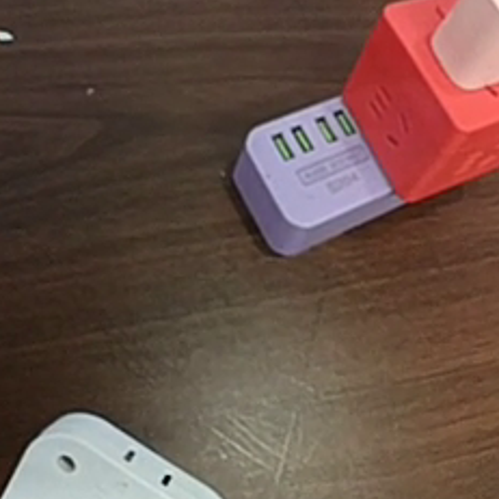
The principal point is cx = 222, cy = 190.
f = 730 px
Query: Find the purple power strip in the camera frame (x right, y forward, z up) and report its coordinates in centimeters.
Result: 3.4, 29.6, 0.5
